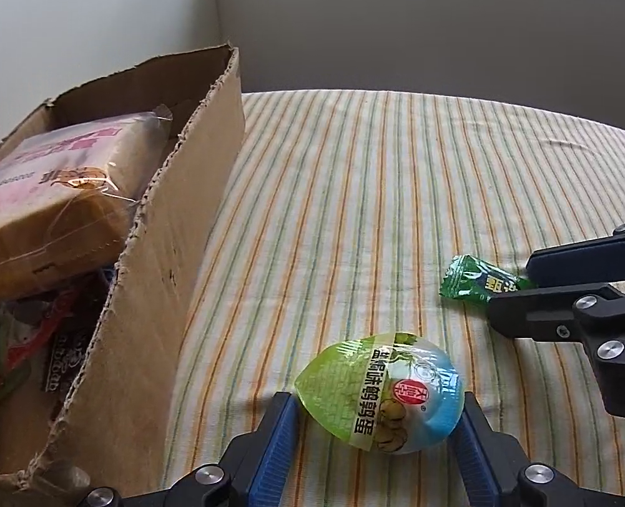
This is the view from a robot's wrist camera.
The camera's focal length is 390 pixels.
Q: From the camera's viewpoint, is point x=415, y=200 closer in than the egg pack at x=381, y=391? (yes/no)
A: No
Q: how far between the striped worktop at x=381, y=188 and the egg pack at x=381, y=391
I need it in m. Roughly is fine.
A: 0.12 meters
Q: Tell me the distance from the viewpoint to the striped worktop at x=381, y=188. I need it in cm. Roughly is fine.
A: 20 centimeters
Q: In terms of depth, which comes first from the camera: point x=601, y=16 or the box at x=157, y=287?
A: The box at x=157, y=287
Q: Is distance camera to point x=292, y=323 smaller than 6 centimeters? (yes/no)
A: No
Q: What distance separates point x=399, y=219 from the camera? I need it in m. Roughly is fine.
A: 0.18 meters
